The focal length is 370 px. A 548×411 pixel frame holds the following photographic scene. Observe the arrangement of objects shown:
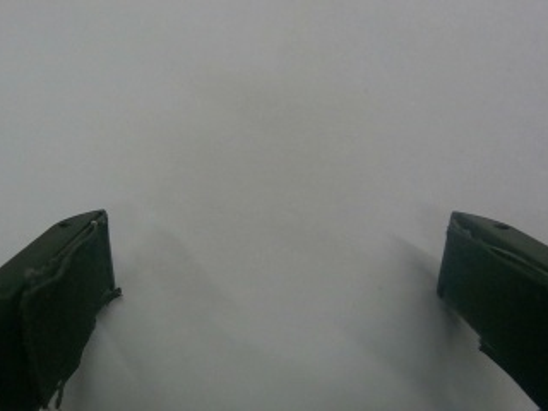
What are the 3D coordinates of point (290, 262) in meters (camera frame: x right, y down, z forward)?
(0.005, 0.018, 0.115)

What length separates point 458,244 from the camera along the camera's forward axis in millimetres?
86

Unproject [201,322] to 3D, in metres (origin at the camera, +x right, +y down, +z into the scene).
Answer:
(-0.021, 0.033, 0.104)

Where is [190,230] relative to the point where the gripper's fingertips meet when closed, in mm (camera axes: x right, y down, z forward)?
(-26, 1, 4)

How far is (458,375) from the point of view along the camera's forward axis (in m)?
0.106

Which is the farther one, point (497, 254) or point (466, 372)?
point (466, 372)

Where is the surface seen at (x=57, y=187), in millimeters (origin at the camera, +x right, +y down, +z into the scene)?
(-72, -6, 118)

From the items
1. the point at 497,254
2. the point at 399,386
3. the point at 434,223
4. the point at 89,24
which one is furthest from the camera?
the point at 89,24

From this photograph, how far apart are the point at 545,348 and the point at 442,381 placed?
4.7 centimetres

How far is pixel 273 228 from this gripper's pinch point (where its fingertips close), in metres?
0.007

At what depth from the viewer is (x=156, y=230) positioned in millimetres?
115

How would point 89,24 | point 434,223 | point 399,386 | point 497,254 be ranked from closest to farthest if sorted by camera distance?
point 497,254, point 399,386, point 434,223, point 89,24

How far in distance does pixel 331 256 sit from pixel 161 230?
0.054 meters

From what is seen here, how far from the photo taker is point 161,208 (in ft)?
0.389

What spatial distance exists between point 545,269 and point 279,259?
6.6cm

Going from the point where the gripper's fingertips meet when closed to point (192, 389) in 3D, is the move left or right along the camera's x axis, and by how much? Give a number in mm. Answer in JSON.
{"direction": "left", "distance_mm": 21}

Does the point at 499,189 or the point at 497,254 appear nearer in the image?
the point at 497,254

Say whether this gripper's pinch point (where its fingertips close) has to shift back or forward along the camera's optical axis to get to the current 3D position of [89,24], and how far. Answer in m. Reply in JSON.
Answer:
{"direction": "forward", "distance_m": 0.038}

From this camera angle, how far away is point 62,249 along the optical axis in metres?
0.066

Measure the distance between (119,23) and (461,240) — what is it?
151 mm

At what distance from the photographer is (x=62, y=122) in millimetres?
129

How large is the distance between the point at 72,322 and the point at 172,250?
0.153ft

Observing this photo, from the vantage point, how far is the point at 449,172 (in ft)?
0.441

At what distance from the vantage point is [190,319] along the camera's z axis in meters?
0.104

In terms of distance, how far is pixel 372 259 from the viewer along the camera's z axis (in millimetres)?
118

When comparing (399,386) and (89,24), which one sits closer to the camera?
(399,386)

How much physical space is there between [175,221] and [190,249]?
0.42 inches
